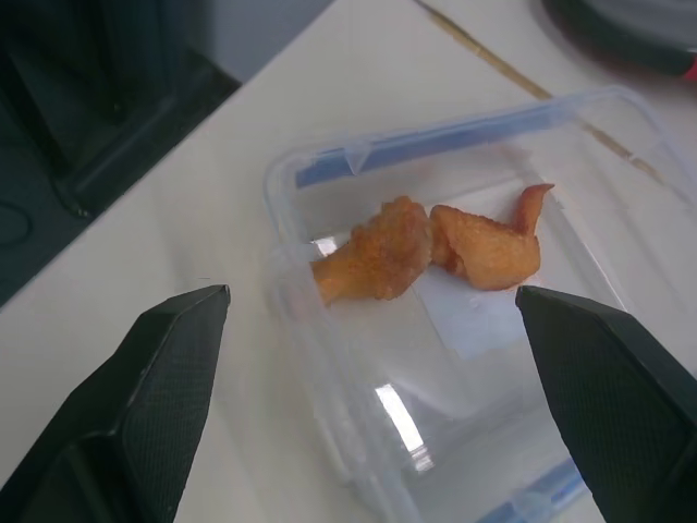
(1) From where this photo was taken, how far away is the surface at (490, 155) in inches? No need to be exact. Reply in plain English.
Solution: In camera coordinates, the surface at (490, 155) has a depth of 10 in.
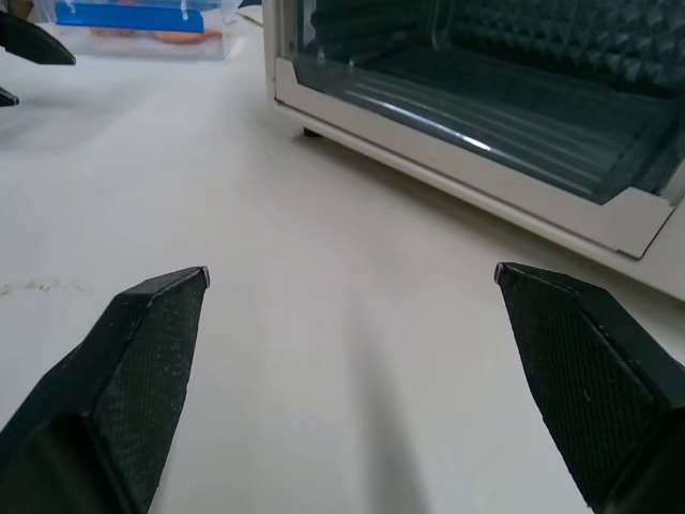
(2) From where this photo was taken, how far away is the surface at (485, 192) in inches? No need to be exact. Reply in plain English.
Solution: In camera coordinates, the surface at (485, 192) has a depth of 9 in.
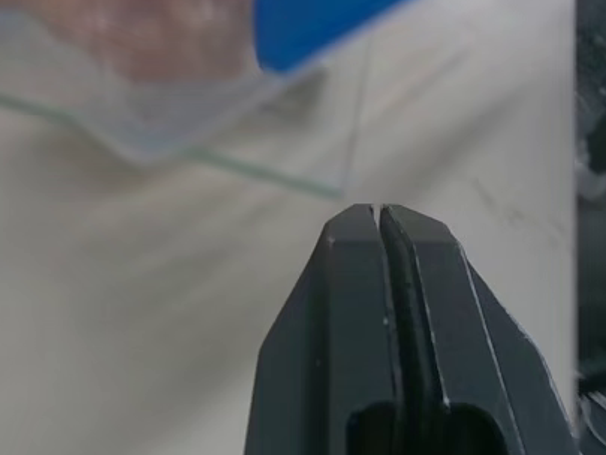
(3) From where this photo was taken, how far away is the surface at (190, 228) in inches? No need to be exact. Reply in plain English.
Solution: In camera coordinates, the surface at (190, 228) has a depth of 7 in.
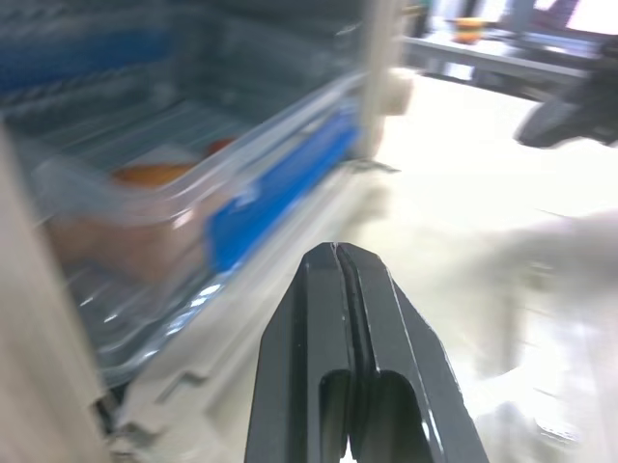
(4) From where this photo was taken, how far away is the surface at (212, 386) in inches? No need to be exact. Reply in plain English.
Solution: In camera coordinates, the surface at (212, 386) has a depth of 6 in.
